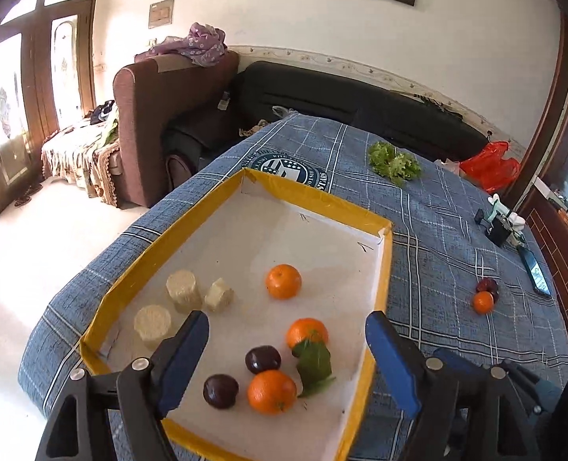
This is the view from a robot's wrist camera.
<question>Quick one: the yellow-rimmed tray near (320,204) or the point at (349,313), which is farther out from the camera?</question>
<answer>the yellow-rimmed tray near (320,204)</answer>
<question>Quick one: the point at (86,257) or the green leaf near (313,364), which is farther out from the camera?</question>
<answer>the point at (86,257)</answer>
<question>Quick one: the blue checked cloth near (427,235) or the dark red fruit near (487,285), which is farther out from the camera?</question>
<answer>the blue checked cloth</answer>
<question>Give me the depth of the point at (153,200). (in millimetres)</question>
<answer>1381 mm</answer>
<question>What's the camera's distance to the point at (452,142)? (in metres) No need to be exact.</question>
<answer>1.22 m</answer>
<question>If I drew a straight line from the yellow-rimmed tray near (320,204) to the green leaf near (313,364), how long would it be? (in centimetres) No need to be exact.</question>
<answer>22 cm</answer>
